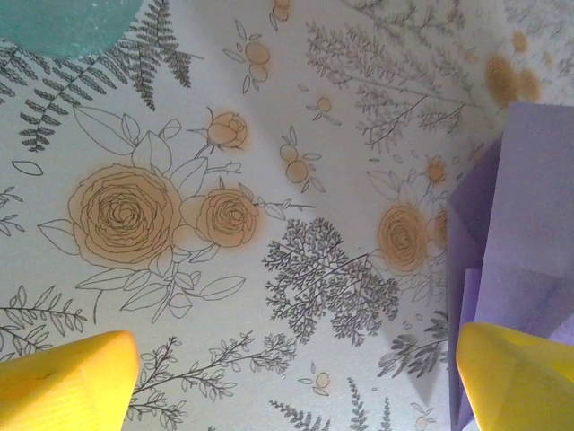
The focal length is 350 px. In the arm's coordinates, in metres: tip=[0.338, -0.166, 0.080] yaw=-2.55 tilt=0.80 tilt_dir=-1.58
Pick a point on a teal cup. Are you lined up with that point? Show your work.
Teal cup: pixel (58, 29)
Going straight down, the gripper lands at: (221, 321)
Error right in the image ≈ -0.066 m
Error up in the image ≈ 0.096 m
Image right, in the arm's axes = (cos(yaw), sin(yaw)) = (cos(-2.55), sin(-2.55)) = (-0.830, -0.558)
Image up, in the arm's axes = (-sin(yaw), cos(yaw)) = (0.558, -0.830)
Move = error right · image right + error up · image up = -0.066 · (-0.830, -0.558) + 0.096 · (0.558, -0.830) = (0.108, -0.043) m
Goal = tip + move = (0.338, -0.166) + (0.108, -0.043) = (0.446, -0.209) m
Distance to move = √(0.108² + (-0.043)²) = 0.116 m
Lined up (within 0.02 m)? 0.116 ≥ 0.02, so no
